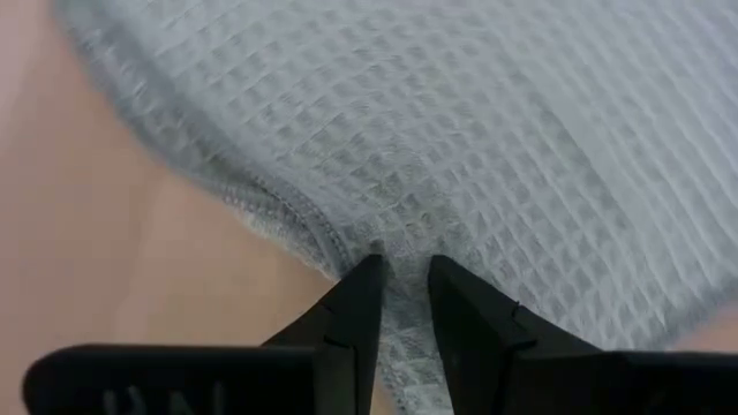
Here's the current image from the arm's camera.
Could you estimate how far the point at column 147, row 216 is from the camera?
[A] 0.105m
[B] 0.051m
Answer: [A] 0.105m
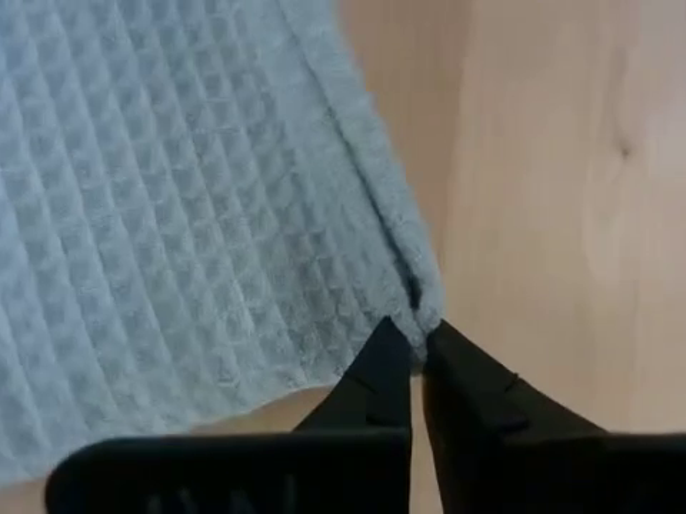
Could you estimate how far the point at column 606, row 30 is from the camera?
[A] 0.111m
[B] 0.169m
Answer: [B] 0.169m
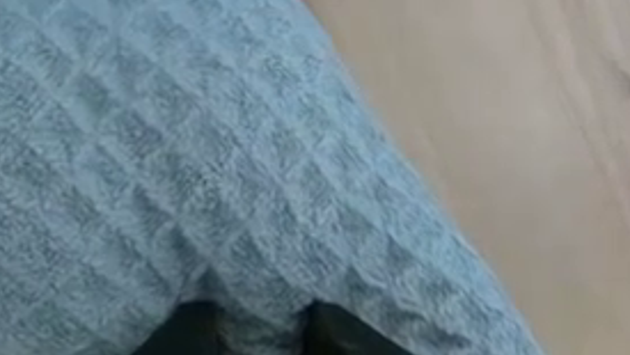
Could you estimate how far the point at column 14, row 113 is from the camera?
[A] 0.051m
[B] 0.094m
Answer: [B] 0.094m
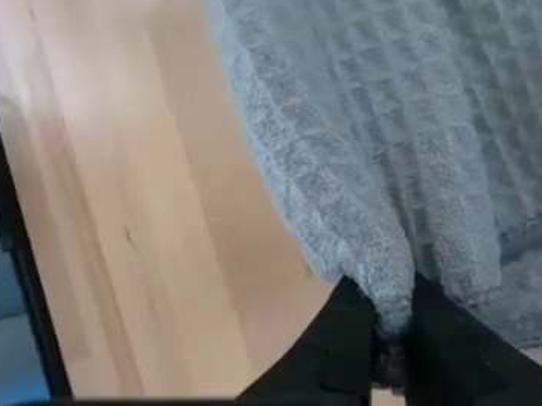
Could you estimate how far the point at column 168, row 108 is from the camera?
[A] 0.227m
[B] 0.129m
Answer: [A] 0.227m
